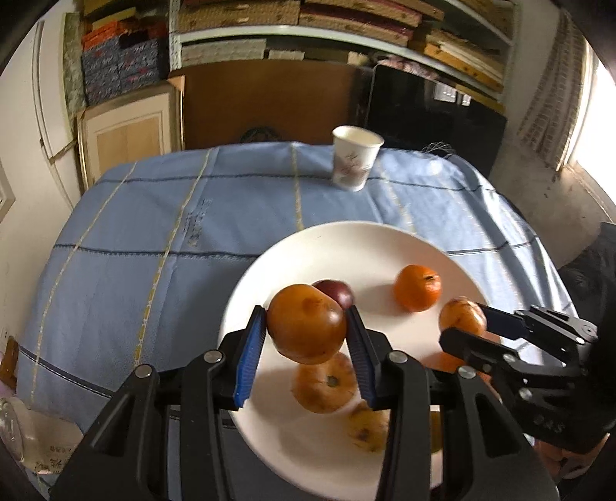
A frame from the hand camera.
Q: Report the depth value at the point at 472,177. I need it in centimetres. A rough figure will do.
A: About 43 centimetres.
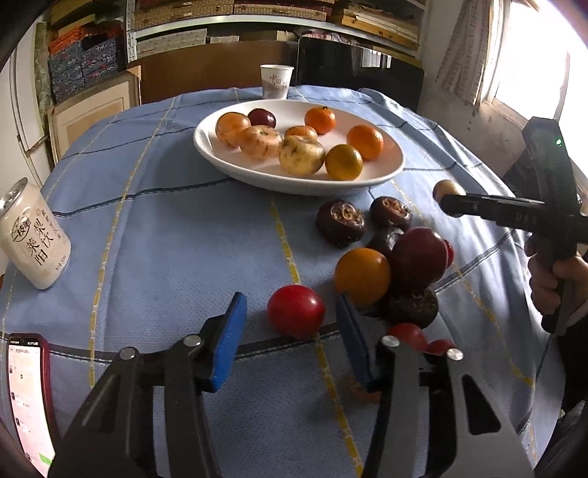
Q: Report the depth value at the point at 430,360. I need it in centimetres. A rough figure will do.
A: About 7 centimetres.
